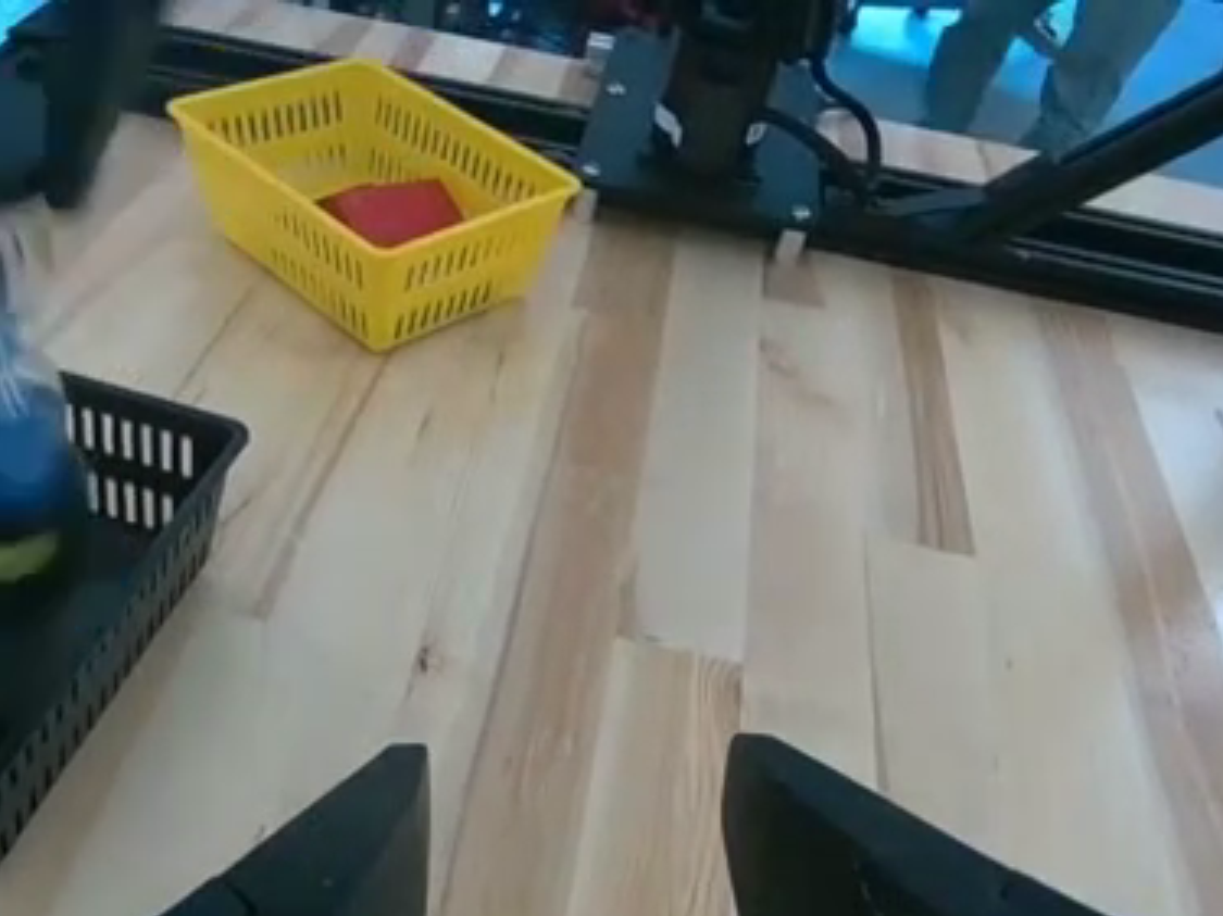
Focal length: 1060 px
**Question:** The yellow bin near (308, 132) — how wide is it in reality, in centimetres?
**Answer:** roughly 17 cm

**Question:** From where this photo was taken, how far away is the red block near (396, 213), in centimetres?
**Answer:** roughly 47 cm

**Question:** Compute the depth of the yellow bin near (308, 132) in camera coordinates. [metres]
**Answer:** roughly 0.52 m

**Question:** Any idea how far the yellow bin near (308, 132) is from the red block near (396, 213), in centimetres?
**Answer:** roughly 8 cm

